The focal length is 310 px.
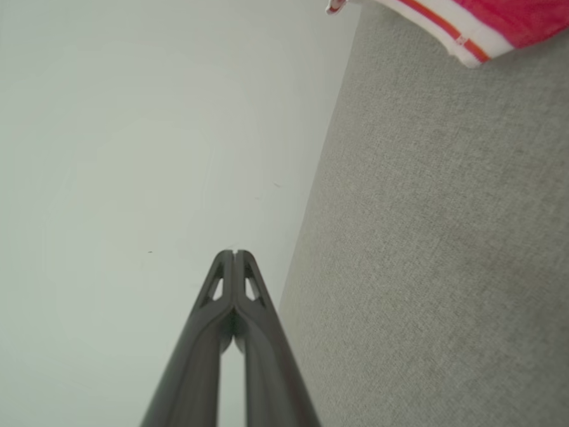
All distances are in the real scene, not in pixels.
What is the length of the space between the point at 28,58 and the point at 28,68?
0.015m

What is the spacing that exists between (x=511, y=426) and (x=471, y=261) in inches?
2.74

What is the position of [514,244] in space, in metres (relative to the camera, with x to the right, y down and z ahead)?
(0.097, 0.013, 0.146)

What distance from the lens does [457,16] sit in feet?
0.447

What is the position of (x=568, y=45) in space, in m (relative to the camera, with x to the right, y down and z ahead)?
(0.113, -0.067, 0.136)

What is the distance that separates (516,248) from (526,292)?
0.061ft

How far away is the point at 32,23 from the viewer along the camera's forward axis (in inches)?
14.65

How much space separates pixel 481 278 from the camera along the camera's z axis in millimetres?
159

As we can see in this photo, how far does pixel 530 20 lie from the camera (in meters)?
0.119

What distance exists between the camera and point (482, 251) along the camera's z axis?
161 mm

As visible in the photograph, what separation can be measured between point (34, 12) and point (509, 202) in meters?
0.552

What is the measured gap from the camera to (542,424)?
0.126m

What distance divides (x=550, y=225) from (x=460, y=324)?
0.062 meters

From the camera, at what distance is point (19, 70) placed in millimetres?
387

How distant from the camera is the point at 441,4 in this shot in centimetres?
14.0

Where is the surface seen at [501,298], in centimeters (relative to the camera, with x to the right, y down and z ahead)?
(9.3, 3.7, 14.9)

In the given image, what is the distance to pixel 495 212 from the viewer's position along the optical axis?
0.157 meters
